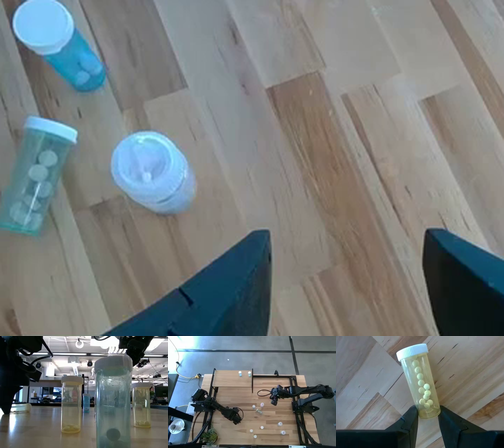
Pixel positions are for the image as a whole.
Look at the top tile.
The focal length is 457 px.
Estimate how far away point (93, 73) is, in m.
0.270
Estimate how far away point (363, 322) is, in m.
0.267
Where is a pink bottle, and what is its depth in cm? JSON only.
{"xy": [152, 175], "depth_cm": 21.4}
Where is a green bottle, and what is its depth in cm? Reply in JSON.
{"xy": [31, 179], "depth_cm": 25.3}
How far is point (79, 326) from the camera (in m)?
0.249
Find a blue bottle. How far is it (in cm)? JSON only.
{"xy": [63, 45], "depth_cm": 22.7}
